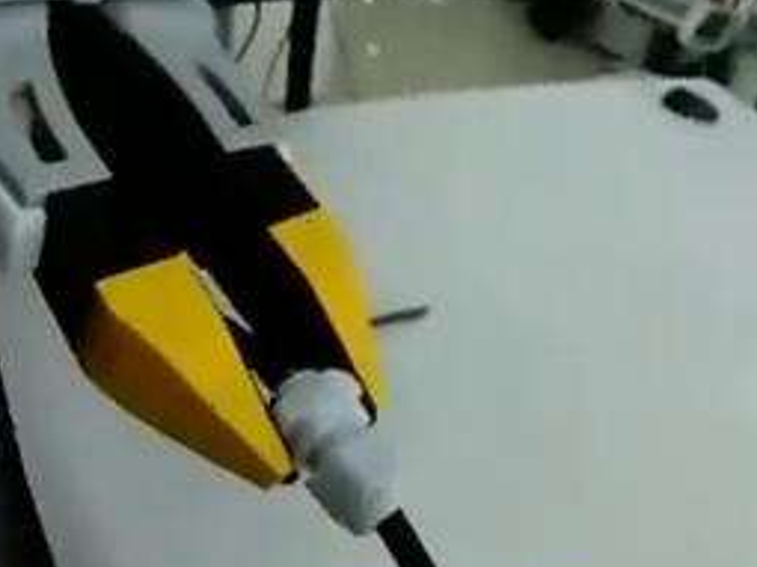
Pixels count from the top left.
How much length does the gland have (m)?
0.031 metres
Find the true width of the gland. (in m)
0.017 metres
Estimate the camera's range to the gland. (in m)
0.108 metres
